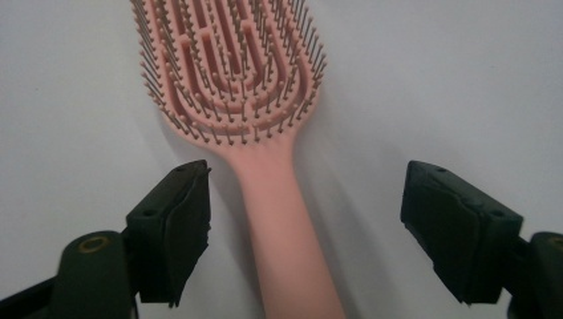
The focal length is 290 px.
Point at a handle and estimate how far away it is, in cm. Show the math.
Pixel: (299, 295)
Edge pixels: (252, 247), (312, 228)
Size in the image = sqrt((312 - 252)^2 + (247 - 228)^2) = 63 px
Actual size ≈ 2.2 cm
Depth = focal length * actual size / size in the image = 290 * 2.2 / 63 = 10.1 cm
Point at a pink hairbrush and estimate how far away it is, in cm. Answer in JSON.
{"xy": [233, 63], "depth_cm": 10.2}
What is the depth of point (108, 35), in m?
0.139
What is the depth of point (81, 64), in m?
0.135
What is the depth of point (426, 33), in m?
0.150
